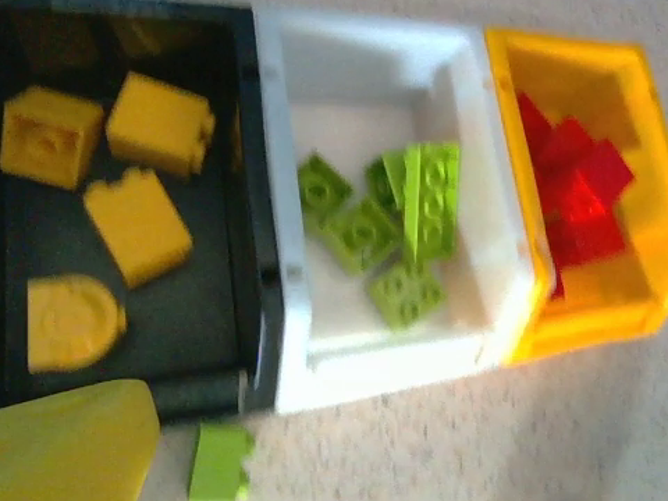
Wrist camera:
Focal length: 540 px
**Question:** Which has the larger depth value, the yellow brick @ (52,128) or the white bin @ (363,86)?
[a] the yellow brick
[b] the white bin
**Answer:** [b]

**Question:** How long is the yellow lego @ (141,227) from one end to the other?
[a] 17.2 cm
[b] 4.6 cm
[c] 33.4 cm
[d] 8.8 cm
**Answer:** [b]

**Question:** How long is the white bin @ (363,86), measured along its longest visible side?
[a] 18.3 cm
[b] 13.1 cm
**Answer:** [a]

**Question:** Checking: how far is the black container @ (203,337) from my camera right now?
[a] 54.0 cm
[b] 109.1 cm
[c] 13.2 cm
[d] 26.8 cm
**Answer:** [d]

